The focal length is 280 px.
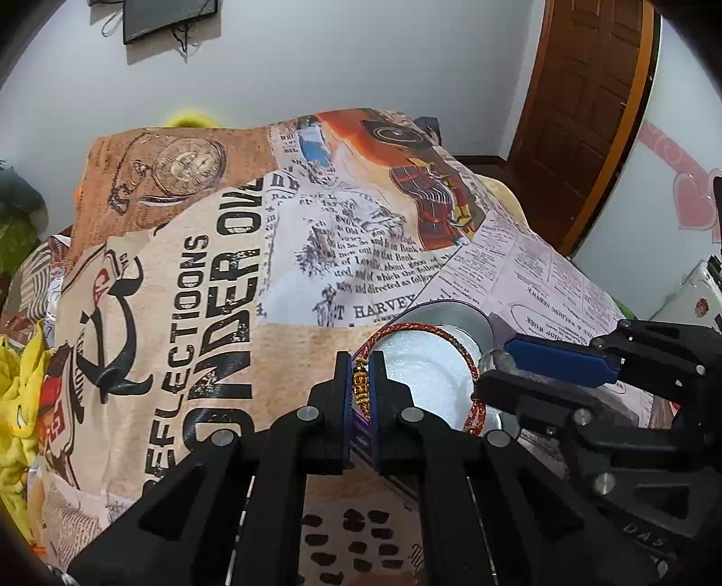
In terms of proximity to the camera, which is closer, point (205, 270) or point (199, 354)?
point (199, 354)

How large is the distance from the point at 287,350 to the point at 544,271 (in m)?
0.24

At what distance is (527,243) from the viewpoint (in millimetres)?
267

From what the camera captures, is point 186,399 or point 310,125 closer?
point 186,399

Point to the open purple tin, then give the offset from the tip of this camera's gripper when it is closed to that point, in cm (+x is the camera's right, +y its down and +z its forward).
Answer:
(469, 318), offset (6.6, -1.8, 3.0)

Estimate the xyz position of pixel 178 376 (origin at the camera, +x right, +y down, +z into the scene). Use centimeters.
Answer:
(-11.6, 5.4, 14.2)

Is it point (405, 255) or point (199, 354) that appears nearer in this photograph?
point (199, 354)

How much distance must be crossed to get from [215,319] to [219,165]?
0.32m

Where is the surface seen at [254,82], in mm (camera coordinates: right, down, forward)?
(-454, -882, 865)

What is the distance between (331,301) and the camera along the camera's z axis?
0.18m

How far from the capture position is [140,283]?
0.538ft

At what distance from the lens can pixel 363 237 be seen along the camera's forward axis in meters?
0.23

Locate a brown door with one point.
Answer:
(582, 113)

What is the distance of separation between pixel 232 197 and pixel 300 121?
1.641 ft

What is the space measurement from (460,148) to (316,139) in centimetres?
149.1

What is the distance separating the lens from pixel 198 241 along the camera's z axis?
0.669 ft

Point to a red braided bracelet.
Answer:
(429, 331)

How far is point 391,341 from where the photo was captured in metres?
0.16

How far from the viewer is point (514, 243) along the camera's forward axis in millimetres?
256

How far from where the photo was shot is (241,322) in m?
0.15
